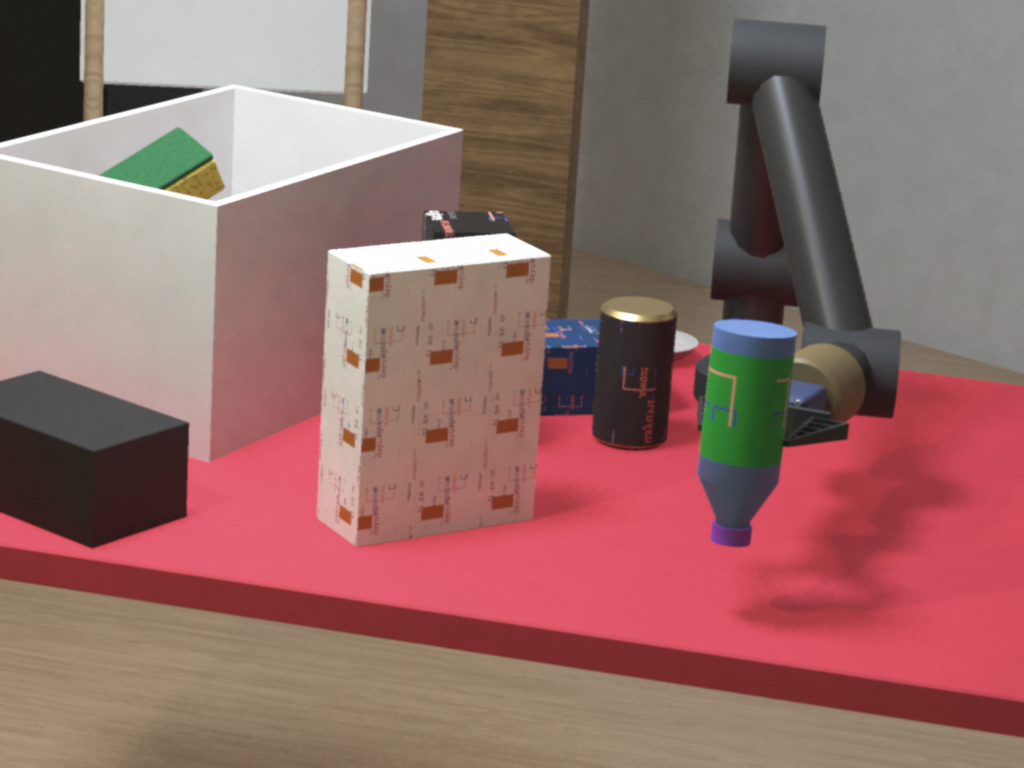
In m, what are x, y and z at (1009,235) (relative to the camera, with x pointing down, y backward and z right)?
(-0.261, -4.923, 0.873)

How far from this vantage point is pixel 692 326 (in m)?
5.111

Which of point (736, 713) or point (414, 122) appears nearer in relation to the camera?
point (414, 122)

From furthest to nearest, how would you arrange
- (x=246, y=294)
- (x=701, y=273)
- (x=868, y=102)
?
(x=701, y=273), (x=868, y=102), (x=246, y=294)

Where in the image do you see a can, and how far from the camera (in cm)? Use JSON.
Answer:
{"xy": [634, 373], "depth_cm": 239.7}

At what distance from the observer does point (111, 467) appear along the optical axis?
6.969ft

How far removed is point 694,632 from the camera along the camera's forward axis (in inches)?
80.65

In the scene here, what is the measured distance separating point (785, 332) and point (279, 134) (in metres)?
0.793

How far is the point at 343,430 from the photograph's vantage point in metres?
2.163

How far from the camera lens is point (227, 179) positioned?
8.880ft

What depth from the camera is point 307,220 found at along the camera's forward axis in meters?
2.380

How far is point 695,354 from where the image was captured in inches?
106.39

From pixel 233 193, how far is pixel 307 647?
1048mm

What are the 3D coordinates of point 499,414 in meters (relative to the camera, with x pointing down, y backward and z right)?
(0.024, -2.199, -0.010)

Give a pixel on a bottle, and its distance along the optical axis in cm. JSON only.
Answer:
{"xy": [744, 422], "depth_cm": 201.7}

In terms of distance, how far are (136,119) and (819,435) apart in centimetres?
80.3

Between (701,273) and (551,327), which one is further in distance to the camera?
(701,273)

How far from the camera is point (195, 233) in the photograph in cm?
227.9

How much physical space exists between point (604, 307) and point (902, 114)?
2714mm
